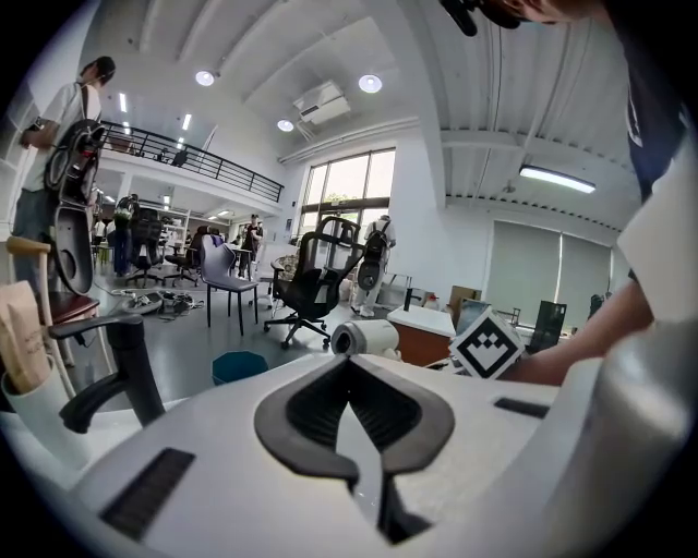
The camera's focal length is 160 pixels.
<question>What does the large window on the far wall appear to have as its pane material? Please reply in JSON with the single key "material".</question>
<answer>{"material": "glass"}</answer>
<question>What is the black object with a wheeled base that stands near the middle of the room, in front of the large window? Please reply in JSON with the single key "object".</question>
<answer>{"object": "office chair"}</answer>
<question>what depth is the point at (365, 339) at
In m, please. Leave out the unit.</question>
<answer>0.24</answer>
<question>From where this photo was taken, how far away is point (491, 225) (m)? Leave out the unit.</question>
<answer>2.79</answer>
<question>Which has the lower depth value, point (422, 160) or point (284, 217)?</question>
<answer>point (422, 160)</answer>
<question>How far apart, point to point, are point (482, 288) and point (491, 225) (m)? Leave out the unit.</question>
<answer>1.39</answer>
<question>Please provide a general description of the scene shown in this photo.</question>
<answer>The photo shows a spacious, high-ceilinged indoor workspace with white walls, a railed mezzanine and a large window, seen through a wide-angle lens. Several people, some carrying backpacks, stand among chairs and tables in the background. A dark gripper is in the foreground, and a person's arm reaches in from the right.</answer>
